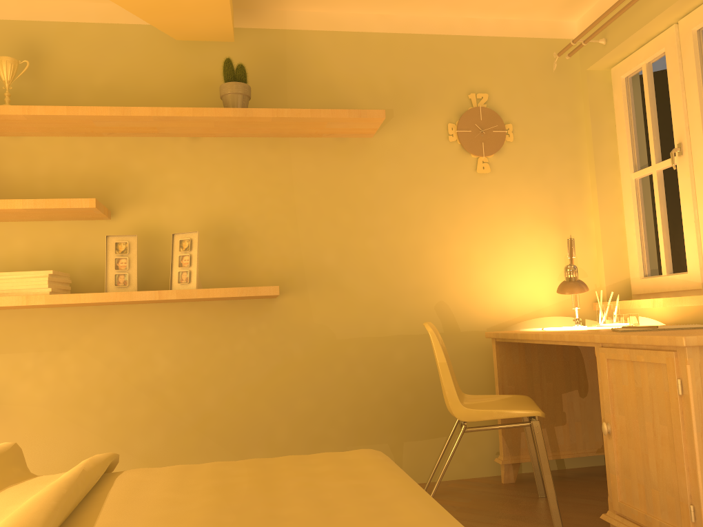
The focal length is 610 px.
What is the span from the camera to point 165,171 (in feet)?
9.63

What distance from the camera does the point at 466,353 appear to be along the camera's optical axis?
3.10 m

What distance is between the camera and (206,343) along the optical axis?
288 centimetres

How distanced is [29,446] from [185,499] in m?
1.72

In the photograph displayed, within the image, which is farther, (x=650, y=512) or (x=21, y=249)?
(x=21, y=249)

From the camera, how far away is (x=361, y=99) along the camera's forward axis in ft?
10.3

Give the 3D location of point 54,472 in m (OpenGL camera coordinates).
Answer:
(-1.32, -0.93, -2.72)

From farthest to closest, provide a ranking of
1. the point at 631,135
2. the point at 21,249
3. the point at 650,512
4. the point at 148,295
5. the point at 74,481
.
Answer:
the point at 631,135 > the point at 21,249 > the point at 148,295 > the point at 650,512 > the point at 74,481

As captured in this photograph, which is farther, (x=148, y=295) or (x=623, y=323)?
(x=623, y=323)

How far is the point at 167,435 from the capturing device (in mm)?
2814

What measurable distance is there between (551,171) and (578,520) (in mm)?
1763

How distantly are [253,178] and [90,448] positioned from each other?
4.78ft

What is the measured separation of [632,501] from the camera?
1.93 meters

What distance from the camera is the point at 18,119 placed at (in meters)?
2.62

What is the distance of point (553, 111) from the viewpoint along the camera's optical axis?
3320mm

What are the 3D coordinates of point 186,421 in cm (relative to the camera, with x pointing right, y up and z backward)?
(-77, -73, -283)

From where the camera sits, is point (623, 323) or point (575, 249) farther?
point (575, 249)

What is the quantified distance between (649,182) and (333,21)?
1.80 meters

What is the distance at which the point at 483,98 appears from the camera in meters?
3.25

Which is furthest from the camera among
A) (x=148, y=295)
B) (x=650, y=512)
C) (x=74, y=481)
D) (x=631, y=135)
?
(x=631, y=135)

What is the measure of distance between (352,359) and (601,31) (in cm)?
201

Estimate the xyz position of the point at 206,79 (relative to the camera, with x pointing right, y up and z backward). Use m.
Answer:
(-0.72, 0.91, -3.01)

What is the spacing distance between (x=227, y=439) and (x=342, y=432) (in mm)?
545
